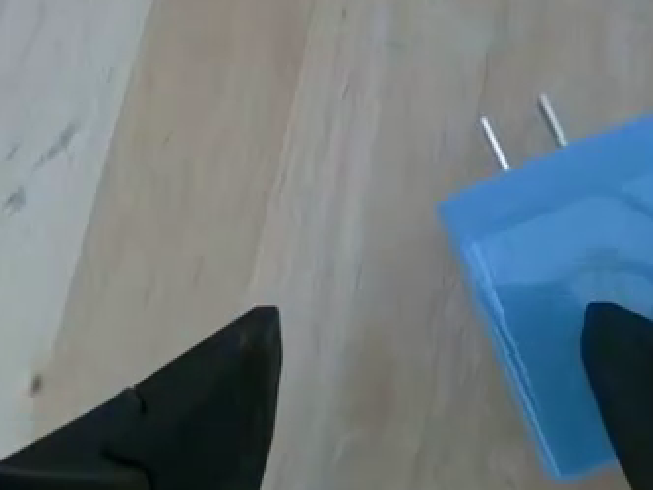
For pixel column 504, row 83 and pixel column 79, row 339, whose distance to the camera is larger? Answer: pixel column 79, row 339
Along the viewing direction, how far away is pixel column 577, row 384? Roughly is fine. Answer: approximately 4 in
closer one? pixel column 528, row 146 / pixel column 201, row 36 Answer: pixel column 528, row 146
